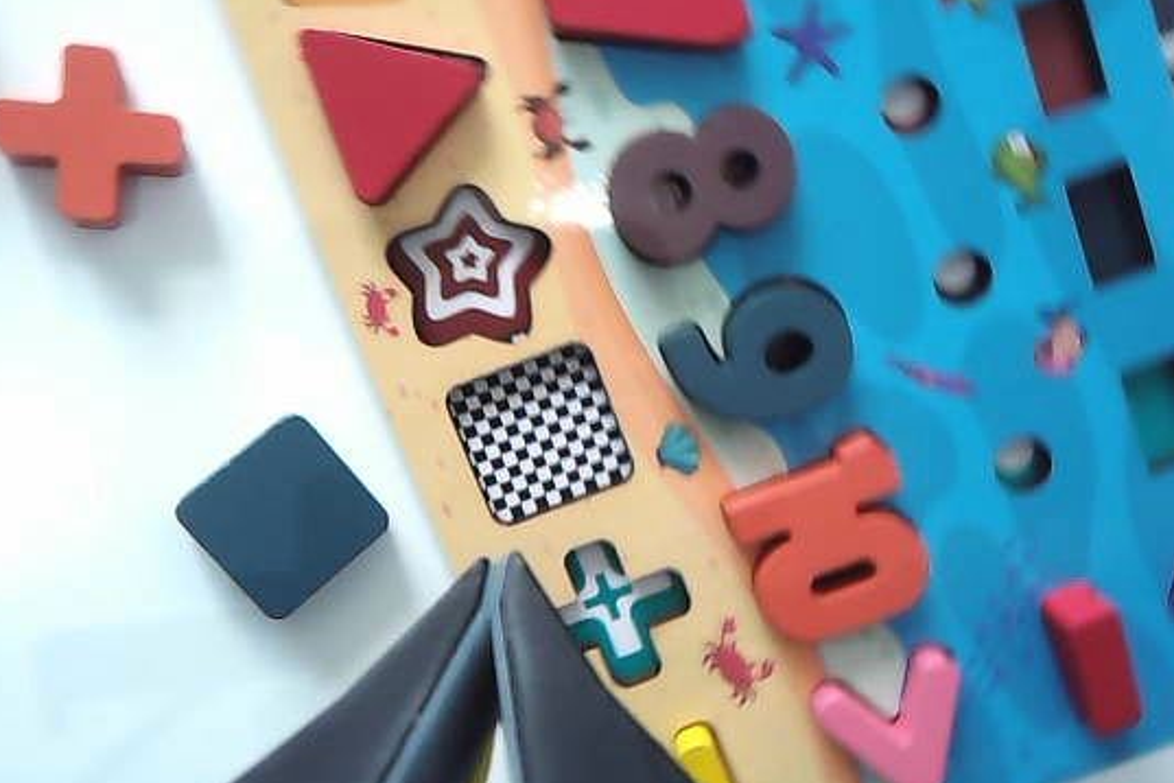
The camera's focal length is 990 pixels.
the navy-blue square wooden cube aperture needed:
1.3 in
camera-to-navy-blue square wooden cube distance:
8.3 in
